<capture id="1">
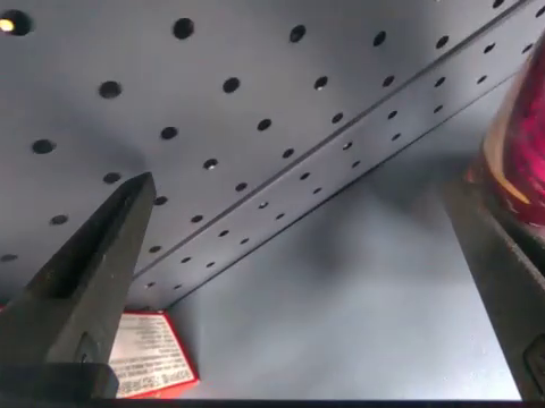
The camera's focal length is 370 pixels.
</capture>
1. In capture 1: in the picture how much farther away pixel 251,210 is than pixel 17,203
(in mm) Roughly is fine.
69mm.
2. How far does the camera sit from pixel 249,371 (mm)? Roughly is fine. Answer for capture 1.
200mm.
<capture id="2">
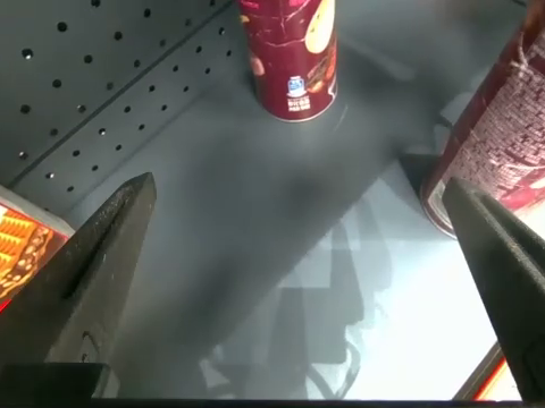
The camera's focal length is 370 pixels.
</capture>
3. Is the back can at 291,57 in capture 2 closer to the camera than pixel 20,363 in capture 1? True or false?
False.
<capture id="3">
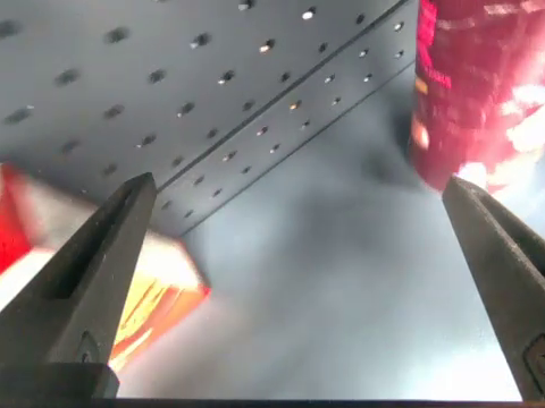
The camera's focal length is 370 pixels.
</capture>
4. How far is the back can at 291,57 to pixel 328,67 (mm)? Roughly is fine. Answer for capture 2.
38mm.
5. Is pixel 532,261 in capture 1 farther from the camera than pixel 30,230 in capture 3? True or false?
False.
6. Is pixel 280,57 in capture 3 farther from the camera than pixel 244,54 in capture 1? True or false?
True.
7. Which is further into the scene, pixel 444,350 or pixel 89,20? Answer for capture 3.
Pixel 444,350.
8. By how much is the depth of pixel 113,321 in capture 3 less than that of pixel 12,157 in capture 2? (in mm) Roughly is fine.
142mm.
